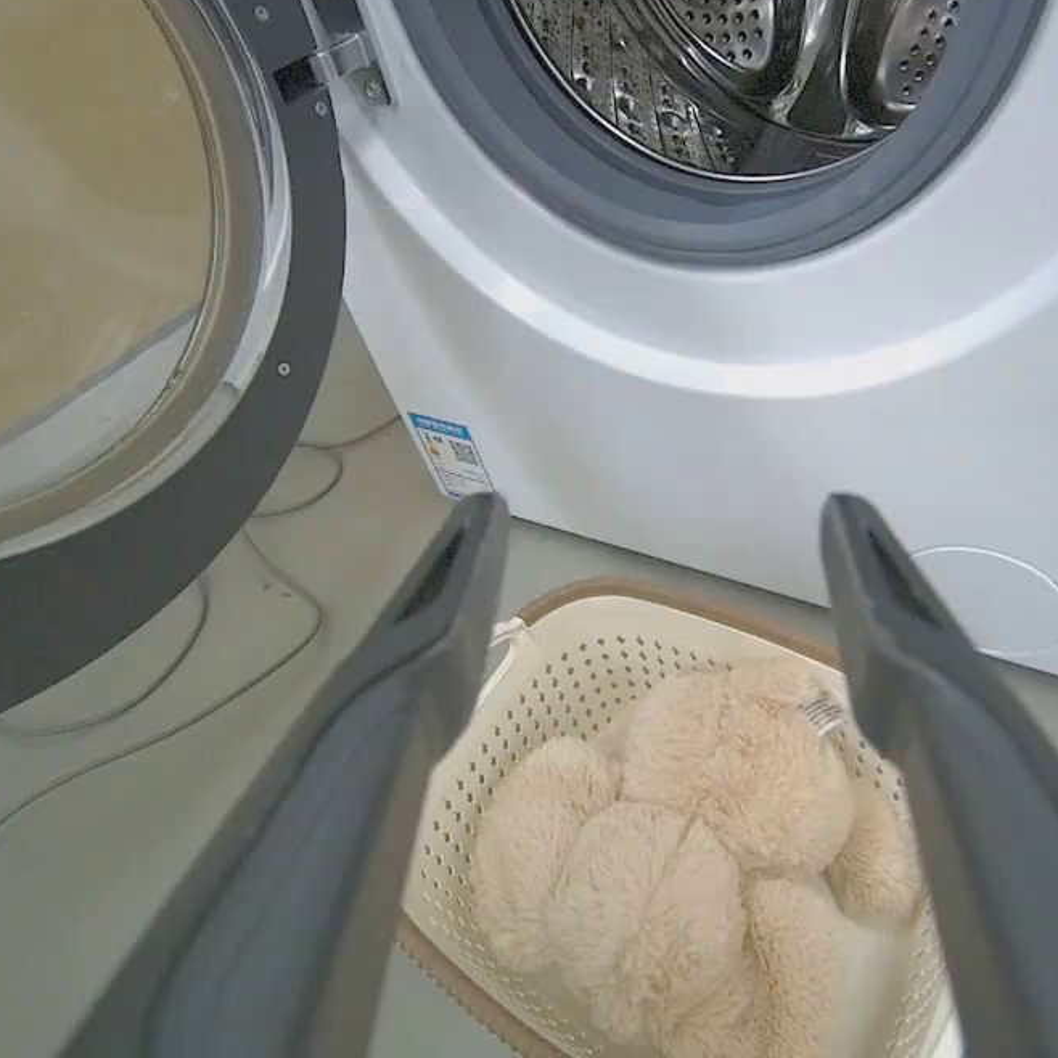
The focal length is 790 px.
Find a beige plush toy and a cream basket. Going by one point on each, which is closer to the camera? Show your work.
Beige plush toy: pixel (661, 843), depth ≈ 41.6 cm
Cream basket: pixel (605, 637), depth ≈ 53.0 cm
Depths: 41.6 < 53.0
Closer: beige plush toy
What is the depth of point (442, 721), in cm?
8.7
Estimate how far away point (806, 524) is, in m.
0.56
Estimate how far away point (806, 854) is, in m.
0.44
